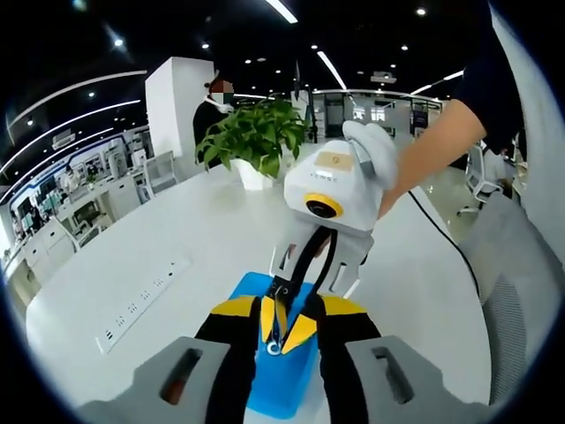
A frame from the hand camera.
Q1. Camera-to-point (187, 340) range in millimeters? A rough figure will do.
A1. 53mm

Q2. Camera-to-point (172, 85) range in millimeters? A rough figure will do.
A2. 1987mm

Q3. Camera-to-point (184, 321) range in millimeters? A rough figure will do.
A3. 222mm

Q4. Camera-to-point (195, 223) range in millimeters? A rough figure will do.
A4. 504mm

